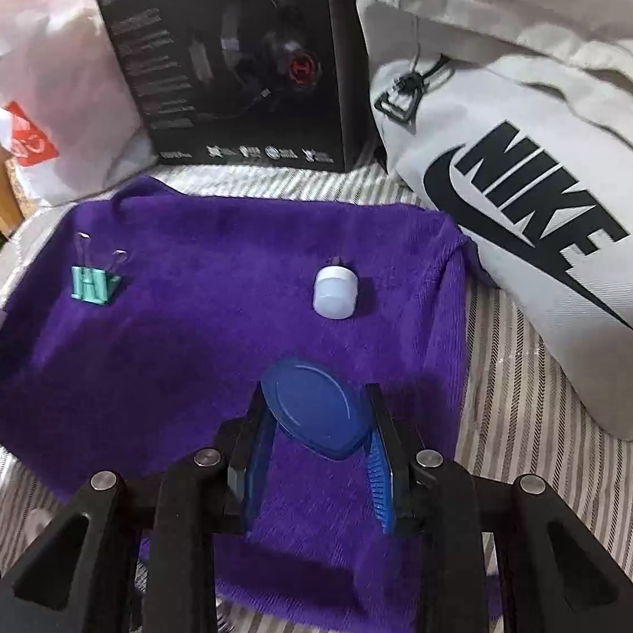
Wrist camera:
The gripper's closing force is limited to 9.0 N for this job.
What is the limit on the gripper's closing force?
The closing force is limited to 9.0 N.
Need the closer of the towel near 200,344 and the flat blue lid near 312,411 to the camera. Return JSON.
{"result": "flat blue lid"}
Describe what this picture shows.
A black gripper with blue pads is over a purple cloth holding a few small items, with a black box and bags behind it on striped fabric.
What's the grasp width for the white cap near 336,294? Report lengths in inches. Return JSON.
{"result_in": 0.9}
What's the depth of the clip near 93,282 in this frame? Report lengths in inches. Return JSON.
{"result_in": 8.7}
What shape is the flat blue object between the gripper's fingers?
Oval with slightly pointed ends
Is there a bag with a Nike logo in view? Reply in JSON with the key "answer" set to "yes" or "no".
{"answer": "yes"}
